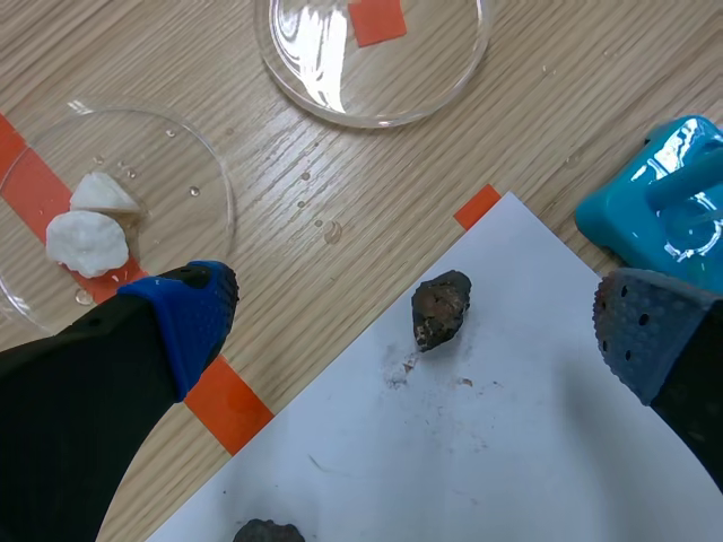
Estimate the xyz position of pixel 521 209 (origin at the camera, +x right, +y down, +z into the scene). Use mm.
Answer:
(58, -26, 166)

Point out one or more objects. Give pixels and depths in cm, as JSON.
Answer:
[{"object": "dark brown lumpy mineral", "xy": [440, 308], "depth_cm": 14.0}]

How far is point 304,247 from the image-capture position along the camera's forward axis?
0.16 metres

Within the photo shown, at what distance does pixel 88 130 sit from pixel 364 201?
0.11 m

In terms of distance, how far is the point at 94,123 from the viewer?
0.17m

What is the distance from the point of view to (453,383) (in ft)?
0.51

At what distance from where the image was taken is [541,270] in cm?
16.2

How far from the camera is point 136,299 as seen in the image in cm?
8.3

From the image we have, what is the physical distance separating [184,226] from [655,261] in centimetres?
16.8

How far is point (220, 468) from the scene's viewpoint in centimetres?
15.2

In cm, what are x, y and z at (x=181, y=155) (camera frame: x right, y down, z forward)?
(-7.0, -4.7, 16.9)

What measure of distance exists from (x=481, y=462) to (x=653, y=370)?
75 mm

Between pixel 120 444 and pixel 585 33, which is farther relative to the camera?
pixel 585 33

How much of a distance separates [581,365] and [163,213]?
0.16 m

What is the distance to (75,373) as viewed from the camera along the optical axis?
6.7 cm

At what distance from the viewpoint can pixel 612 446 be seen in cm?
15.3

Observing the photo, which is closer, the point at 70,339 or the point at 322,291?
the point at 70,339

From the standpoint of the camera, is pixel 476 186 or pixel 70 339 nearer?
pixel 70 339
